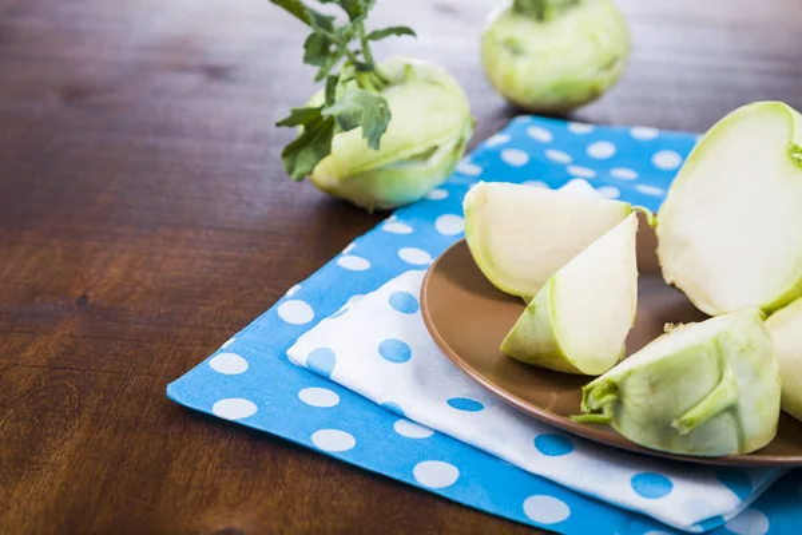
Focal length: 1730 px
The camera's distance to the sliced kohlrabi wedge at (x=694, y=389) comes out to sixty-seven centimetres.
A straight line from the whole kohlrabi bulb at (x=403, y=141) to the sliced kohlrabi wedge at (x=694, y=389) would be twenty-eight centimetres long.
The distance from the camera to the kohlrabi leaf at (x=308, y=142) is eighty-nine centimetres.
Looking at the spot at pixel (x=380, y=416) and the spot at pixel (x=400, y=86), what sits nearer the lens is the spot at pixel (x=380, y=416).
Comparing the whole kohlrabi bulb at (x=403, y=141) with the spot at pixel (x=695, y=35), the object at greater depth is the spot at pixel (x=695, y=35).
